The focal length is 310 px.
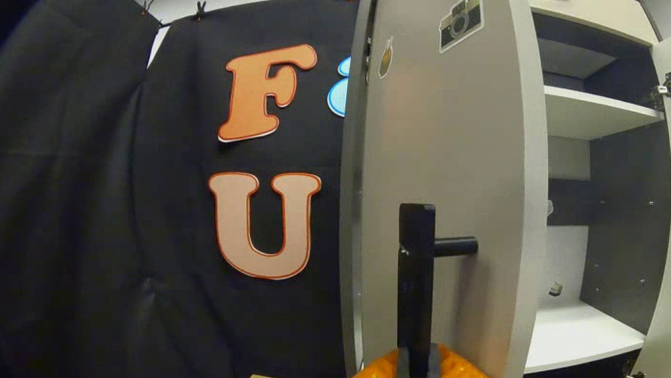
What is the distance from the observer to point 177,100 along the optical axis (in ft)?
2.53

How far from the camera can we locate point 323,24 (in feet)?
2.31

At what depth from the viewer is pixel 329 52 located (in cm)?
70.1

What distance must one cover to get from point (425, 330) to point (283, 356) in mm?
794

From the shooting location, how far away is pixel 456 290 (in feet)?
0.41

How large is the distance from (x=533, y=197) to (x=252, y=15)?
3.041 ft

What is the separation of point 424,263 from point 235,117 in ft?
2.38

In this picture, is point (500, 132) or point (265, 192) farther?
point (265, 192)

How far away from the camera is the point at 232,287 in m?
0.74

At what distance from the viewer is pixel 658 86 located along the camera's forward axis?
199mm

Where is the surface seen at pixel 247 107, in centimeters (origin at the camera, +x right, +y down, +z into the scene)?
(-22.6, -22.7, 72.3)

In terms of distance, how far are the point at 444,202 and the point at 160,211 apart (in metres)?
0.85

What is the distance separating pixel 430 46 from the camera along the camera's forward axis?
16.1 cm

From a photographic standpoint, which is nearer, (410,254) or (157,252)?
(410,254)

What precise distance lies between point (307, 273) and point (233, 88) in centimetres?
56.0

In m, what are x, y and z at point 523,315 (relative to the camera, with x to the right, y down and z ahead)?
(0.064, 0.051, 0.085)

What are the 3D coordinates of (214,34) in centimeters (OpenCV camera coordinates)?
(-38.8, -51.3, 75.9)

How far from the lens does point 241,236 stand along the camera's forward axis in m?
0.73

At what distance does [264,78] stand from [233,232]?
43.2cm

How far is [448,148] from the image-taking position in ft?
0.46

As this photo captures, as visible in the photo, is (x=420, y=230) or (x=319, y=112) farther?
(x=319, y=112)
